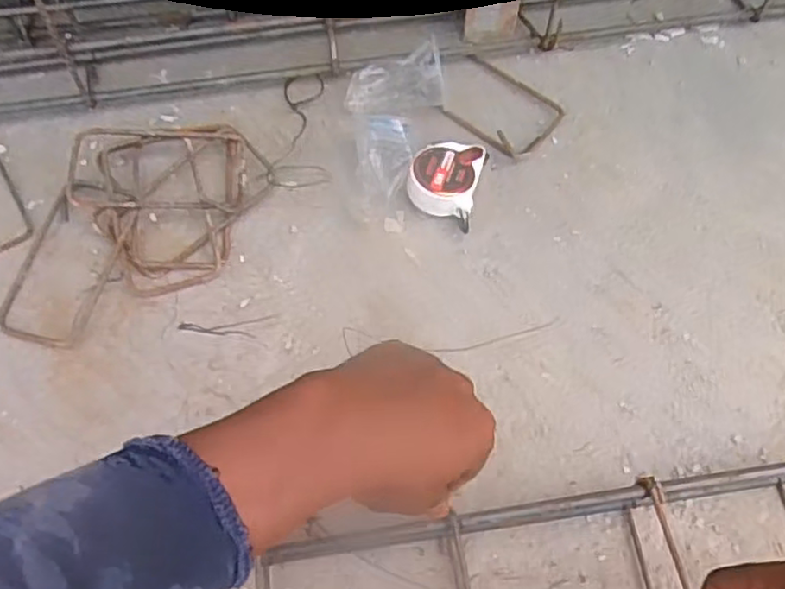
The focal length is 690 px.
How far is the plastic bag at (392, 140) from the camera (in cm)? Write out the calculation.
Opposite edges: (370, 64), (387, 215)
Real size ~ 14.6 cm
Size in the image = sqrt((387 - 370)**2 + (215 - 64)**2) = 152 px
Depth = focal length * real size / size in the image = 690 * 14.6 / 152 = 66.3 cm
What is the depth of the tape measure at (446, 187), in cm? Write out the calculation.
Opposite edges: (483, 146), (461, 229)
Real size ~ 8.2 cm
Size in the image = sqrt((483 - 461)**2 + (229 - 146)**2) = 86 px
Depth = focal length * real size / size in the image = 690 * 8.2 / 86 = 65.8 cm
